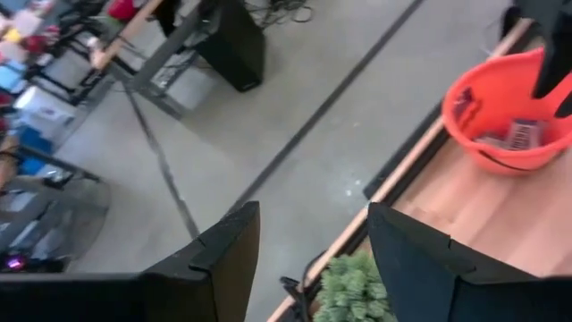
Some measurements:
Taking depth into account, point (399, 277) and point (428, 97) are 170 centimeters apart.
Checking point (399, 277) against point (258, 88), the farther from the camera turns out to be point (258, 88).
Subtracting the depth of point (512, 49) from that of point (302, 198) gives 115 centimeters.
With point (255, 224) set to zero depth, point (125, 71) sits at 245 centimeters.
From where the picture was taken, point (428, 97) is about 156 centimeters away.
